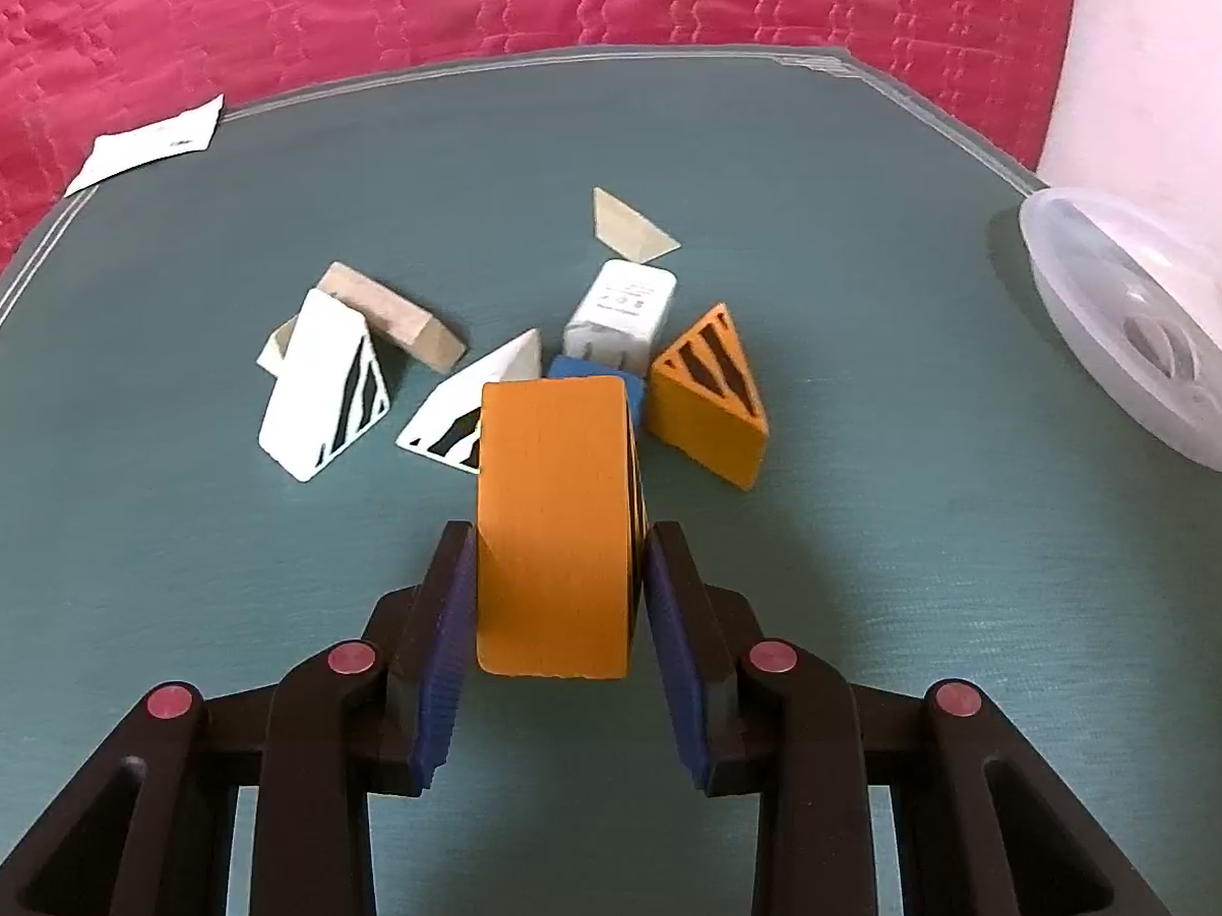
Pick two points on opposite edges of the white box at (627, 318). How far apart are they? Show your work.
Physical size ≈ 3.0 cm
Edge pixels: (580, 301), (658, 330)
Size in the image = √((658 - 580)² + (330 - 301)²) = 83 px
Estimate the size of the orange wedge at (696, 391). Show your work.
Physical size ≈ 4.8 cm
Edge pixels: (677, 338), (730, 483)
Size in the image = √((730 - 677)² + (483 - 338)²) = 154 px
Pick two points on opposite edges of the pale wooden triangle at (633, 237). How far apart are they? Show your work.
Physical size ≈ 3.8 cm
Edge pixels: (592, 207), (660, 257)
Size in the image = √((660 - 592)² + (257 - 207)²) = 84 px
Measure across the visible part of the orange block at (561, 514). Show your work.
Physical size ≈ 5.6 cm
Edge pixels: (561, 377), (561, 678)
Size in the image = 678 - 377 = 301 px
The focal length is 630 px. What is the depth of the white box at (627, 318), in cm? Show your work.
Distance from the camera = focal length · physical size / size in the image = 630 · 3.0 / 83 = 22.8 cm
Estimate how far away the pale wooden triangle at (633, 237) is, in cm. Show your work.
Distance from the camera = focal length · physical size / size in the image = 630 · 3.8 / 84 = 28.5 cm
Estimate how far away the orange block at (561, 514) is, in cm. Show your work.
Distance from the camera = focal length · physical size / size in the image = 630 · 5.6 / 301 = 11.7 cm
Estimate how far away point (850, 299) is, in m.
0.26
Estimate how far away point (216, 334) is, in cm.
25.1
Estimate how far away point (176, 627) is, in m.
0.15
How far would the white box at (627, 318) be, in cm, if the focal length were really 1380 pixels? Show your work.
Distance from the camera = focal length · physical size / size in the image = 1380 · 3.0 / 83 = 49.9 cm
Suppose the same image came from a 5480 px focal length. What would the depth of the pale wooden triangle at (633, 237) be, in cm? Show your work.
Distance from the camera = focal length · physical size / size in the image = 5480 · 3.8 / 84 = 247.9 cm
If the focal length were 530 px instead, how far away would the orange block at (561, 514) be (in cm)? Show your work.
Distance from the camera = focal length · physical size / size in the image = 530 · 5.6 / 301 = 9.9 cm
